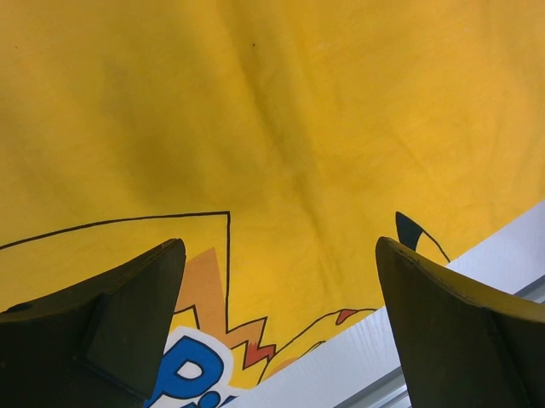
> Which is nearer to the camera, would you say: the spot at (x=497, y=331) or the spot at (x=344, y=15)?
the spot at (x=497, y=331)
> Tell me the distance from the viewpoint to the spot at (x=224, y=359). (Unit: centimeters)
approximately 23.9 centimeters
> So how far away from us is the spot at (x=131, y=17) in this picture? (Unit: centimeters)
approximately 14.5 centimeters
